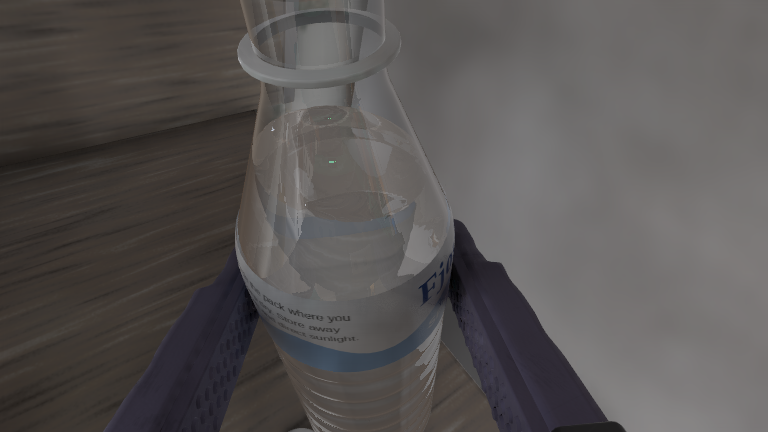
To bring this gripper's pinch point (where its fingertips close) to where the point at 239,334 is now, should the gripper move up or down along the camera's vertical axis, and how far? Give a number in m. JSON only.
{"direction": "down", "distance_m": 0.021}

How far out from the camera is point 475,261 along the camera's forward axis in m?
0.13

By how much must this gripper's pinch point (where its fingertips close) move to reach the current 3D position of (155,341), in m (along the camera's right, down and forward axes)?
(-0.133, 0.068, 0.108)

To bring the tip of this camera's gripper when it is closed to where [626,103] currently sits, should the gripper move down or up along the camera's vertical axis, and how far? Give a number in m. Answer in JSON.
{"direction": "up", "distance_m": 0.078}

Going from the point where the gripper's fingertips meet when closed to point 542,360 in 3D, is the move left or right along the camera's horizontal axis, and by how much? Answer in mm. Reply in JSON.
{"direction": "right", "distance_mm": 44}

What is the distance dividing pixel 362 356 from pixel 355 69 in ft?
0.25

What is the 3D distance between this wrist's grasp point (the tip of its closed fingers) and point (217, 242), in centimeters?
20.4

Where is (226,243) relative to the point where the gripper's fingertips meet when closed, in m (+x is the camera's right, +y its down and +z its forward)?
(-0.110, 0.009, 0.168)

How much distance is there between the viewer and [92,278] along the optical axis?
0.970 feet

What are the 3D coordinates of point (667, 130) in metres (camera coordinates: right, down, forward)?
(0.159, -0.048, 0.243)

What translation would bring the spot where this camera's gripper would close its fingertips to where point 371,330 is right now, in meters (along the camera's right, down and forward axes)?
(0.009, 0.017, -0.059)

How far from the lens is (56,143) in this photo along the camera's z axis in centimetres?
35.7

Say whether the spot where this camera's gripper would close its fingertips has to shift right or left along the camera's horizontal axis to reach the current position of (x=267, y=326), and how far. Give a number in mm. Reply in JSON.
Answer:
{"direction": "left", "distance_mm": 22}

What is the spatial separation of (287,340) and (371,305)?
0.104ft

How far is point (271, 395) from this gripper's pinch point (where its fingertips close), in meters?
0.15

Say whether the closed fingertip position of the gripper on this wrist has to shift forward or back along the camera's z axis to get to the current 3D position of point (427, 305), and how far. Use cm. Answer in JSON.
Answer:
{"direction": "back", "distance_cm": 5.2}

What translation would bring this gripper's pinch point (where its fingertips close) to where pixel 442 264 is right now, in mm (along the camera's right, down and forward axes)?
(27, 1, -55)

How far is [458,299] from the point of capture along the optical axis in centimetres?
12.5

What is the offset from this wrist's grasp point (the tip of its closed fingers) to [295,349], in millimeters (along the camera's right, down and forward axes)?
(-13, 25, -47)

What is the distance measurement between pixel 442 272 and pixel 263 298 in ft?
0.15
